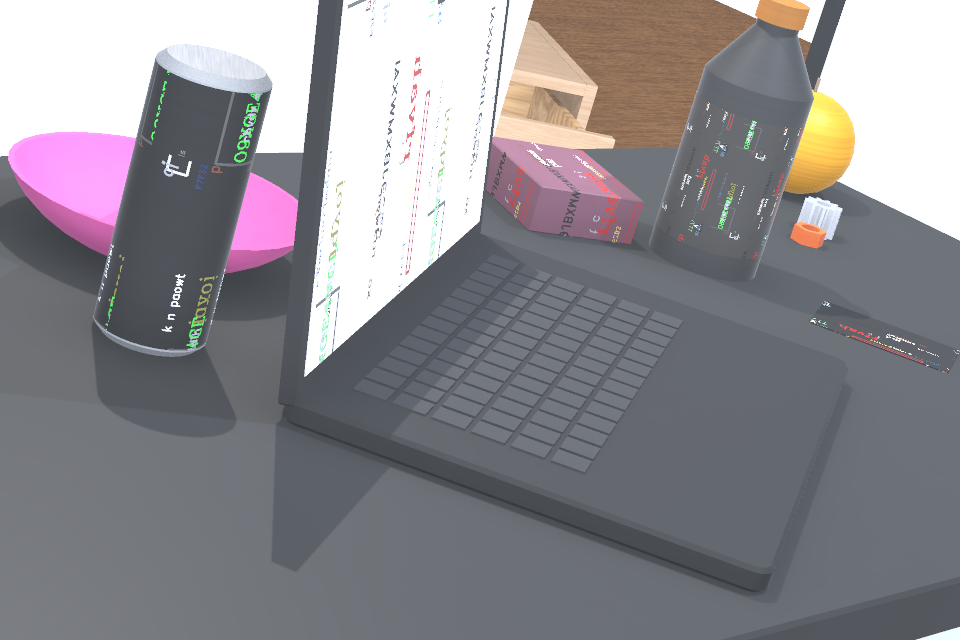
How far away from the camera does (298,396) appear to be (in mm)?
1065

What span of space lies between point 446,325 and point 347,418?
6.19 inches

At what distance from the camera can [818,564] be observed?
1085mm

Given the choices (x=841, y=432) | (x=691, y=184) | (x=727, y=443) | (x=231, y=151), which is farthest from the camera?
(x=691, y=184)

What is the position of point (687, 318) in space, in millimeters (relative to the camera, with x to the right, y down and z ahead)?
(114, -1, 1330)

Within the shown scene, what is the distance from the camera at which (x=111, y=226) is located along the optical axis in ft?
3.780

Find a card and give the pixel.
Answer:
[885,336]

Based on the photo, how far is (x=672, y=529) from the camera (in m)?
1.044

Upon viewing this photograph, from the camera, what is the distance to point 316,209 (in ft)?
3.406

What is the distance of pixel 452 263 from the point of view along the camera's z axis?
4.284ft

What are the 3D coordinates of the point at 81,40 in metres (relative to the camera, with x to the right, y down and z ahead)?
(-0.273, -0.191, 1.663)

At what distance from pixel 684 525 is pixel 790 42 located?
46.7cm

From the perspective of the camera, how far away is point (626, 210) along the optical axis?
1.465 meters

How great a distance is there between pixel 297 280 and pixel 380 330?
134 mm

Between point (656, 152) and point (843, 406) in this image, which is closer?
point (843, 406)

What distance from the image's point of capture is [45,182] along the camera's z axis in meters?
1.237

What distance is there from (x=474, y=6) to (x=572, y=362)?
0.637 feet

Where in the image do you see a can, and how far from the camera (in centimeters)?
(182, 199), 106.9 centimeters

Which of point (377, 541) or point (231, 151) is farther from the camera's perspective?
point (231, 151)
